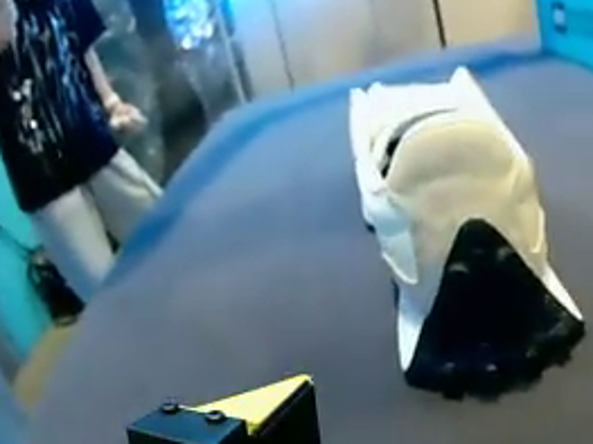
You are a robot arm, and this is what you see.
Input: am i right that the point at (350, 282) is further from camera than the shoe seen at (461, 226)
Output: yes
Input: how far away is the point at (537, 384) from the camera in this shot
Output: It's 0.188 m away.
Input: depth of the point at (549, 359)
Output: Looks like 0.194 m.
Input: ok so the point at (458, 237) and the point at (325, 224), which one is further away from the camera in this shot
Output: The point at (325, 224) is the farther one.
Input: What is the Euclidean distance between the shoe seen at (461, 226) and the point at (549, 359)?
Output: Approximately 0.086 m.
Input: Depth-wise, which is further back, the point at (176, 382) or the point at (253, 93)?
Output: The point at (253, 93) is the farther one.
